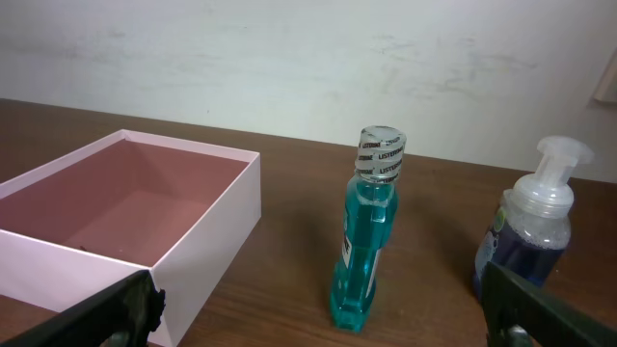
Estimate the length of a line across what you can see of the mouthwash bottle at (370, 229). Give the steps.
Physical span: about 3.2 cm
Edge pixels: (344, 225), (389, 232)
Span in pixels = sqrt((389 - 344)^2 + (232 - 225)^2) = 46 px
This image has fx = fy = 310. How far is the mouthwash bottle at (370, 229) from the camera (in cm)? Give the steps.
Distance = focal length * physical span / span in pixels = 310 * 3.2 / 46 = 21.6 cm
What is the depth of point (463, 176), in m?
0.548
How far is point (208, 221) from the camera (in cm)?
26.7
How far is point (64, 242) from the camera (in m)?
0.349
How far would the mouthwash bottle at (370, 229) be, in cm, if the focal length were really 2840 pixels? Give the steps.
Distance = focal length * physical span / span in pixels = 2840 * 3.2 / 46 = 197.6 cm
